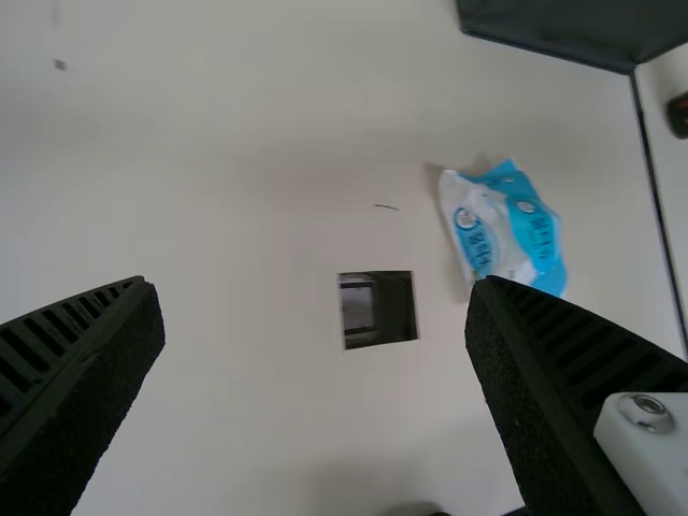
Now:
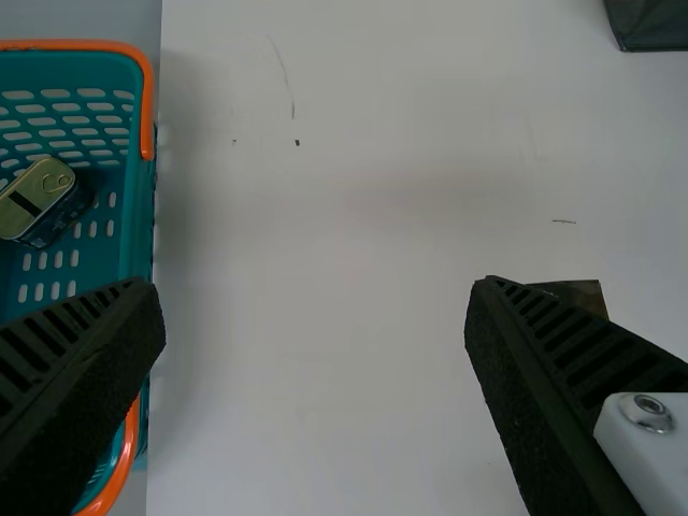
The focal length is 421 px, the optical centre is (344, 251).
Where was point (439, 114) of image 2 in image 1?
[264, 62]
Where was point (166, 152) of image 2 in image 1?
out of view
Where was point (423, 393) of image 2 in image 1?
[211, 399]
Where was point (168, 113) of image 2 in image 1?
out of view
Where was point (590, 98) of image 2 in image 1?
[428, 76]
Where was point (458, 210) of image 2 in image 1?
[275, 183]
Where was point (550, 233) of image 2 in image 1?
[372, 218]
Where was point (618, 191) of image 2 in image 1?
[441, 180]
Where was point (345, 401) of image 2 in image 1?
hidden
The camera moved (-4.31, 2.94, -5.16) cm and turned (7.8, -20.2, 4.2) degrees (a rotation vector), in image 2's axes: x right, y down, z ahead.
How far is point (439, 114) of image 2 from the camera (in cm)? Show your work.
Match in image 1: (264, 62)
Lens distortion: small
With the camera's turn undone = (264, 62) rotated by (-7.8, 20.2, -4.2) degrees = (403, 130)
Disparity in x = 403 - 439 = -36 px
Pixels from centre = 403 - 344 = 59 px
Depth = (focal length × move right - pixels from centre × move ahead) / disparity = (421 × (-4.31) - 59 × (-5.16)) / (-36) = (-1814.51 - (-304.44)) / (-36) = -1510.07 / (-36) = 41.9 cm
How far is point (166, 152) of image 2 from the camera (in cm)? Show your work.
Match in image 1: out of view, so can't triangulate
Depth by eye ≈ 38.2 cm
